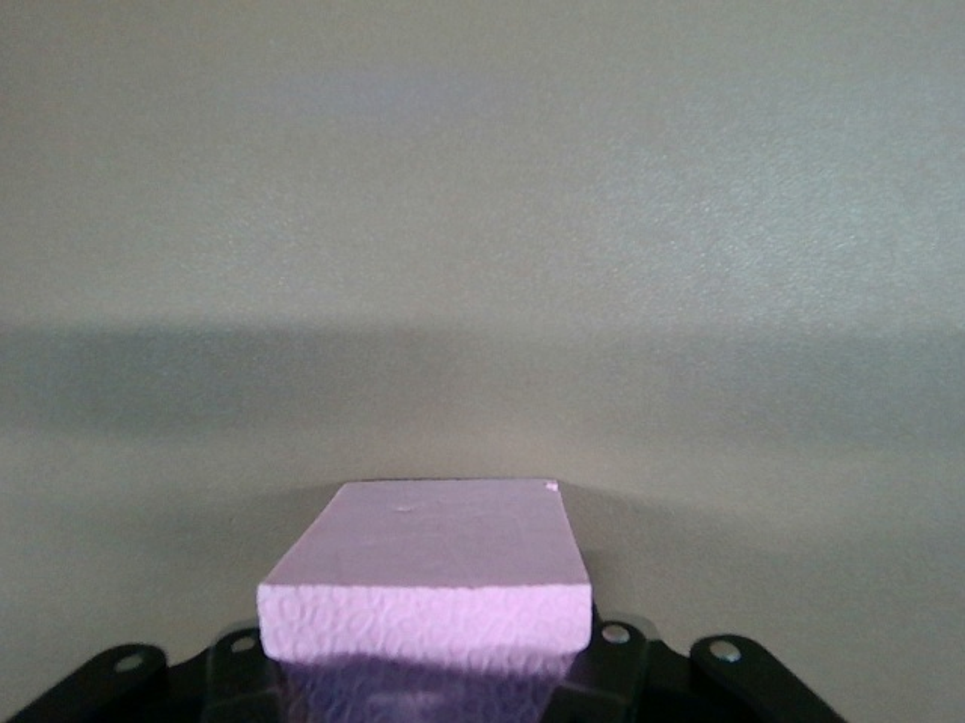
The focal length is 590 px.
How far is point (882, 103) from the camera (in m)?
0.150
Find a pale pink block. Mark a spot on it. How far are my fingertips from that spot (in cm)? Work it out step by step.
Where the fingertips would meet: at (447, 576), depth ≈ 16.4 cm
Pale pink block: at (460, 573), depth ≈ 10.9 cm
Forward = object depth − fingertip depth = 10.9 − 16.4 = -5.5 cm
Right of the fingertips ≈ 0.6 cm
Down from the fingertips ≈ -2.0 cm
Distance = √(forward² + right² + down²) = √((-5.5)² + 0.6² + (-2.0)²) = 5.9 cm
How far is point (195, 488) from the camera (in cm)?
16.9
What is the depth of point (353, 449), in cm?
16.6
